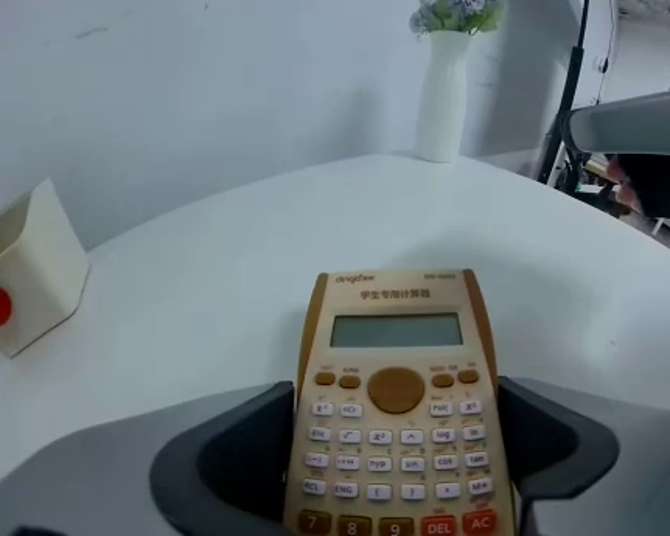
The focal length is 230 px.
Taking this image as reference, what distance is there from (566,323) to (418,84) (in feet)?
2.198

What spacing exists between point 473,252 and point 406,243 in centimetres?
6.5

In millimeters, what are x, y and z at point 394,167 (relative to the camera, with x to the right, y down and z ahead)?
(100, -183, 389)

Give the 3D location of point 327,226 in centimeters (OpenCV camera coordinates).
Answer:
(-0.9, -4.5, 25.5)

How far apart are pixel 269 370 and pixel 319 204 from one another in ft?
0.693

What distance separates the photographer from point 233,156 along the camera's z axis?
1.356 feet

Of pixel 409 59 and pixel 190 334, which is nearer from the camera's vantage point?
pixel 190 334

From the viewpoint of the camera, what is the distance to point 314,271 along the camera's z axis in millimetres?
202

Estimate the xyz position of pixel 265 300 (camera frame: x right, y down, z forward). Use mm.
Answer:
(-54, 25, 184)

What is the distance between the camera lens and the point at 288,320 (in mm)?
166

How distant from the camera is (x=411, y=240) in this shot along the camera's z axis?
220 mm

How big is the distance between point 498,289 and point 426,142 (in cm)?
35.6

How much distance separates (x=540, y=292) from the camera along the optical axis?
144 mm

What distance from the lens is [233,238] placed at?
25.2 cm

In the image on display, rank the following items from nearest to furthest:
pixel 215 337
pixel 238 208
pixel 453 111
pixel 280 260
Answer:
pixel 215 337, pixel 280 260, pixel 238 208, pixel 453 111

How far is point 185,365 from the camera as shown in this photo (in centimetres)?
14.7

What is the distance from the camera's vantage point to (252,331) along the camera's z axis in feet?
0.535

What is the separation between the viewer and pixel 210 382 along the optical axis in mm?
136

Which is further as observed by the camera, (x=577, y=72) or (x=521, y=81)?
(x=521, y=81)

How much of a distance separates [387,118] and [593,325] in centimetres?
60.8

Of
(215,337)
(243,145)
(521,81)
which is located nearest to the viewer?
(215,337)

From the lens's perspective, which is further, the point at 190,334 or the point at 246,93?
the point at 246,93

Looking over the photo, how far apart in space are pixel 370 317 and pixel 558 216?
329mm
